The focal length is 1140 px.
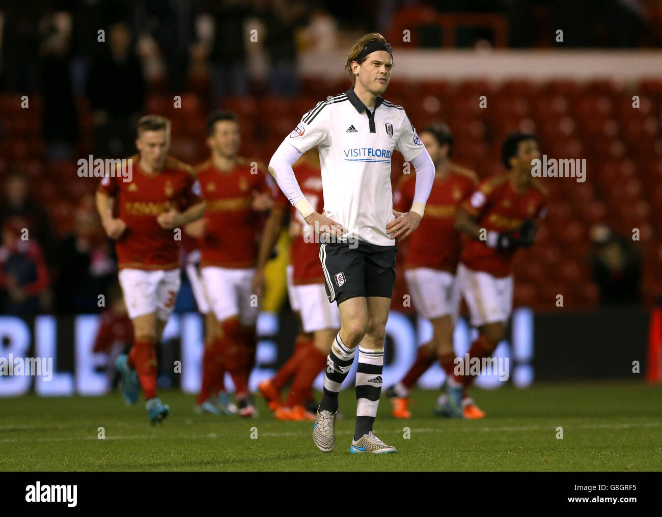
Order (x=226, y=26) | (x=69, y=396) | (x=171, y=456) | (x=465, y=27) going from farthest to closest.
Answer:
(x=465, y=27)
(x=226, y=26)
(x=69, y=396)
(x=171, y=456)

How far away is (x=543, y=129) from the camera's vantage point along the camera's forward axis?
19188 mm

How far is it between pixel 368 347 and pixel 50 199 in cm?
990

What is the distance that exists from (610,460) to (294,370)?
3.87 meters

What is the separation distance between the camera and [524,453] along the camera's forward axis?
21.4ft

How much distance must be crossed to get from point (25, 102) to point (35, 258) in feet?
13.4

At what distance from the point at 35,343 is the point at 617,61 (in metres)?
12.7

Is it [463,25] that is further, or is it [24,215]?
[463,25]

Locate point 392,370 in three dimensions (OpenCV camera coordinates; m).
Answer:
(0.70, 1.27, 12.92)

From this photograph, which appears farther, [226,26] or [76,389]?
[226,26]

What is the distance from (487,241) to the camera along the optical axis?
9.65 m

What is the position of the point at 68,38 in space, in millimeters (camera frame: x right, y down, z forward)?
(-3656, -3057, 15820)

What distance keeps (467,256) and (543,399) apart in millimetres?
2586

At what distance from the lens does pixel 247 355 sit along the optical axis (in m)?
9.84

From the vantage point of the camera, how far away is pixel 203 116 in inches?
674

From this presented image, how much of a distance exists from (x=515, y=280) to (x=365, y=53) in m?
10.8

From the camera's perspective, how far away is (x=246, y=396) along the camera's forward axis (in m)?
9.58

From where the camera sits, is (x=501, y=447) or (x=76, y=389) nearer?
(x=501, y=447)

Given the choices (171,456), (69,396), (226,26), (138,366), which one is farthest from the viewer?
(226,26)

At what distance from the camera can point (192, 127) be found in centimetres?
1650

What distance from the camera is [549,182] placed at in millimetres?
18375

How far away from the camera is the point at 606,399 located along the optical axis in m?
11.6
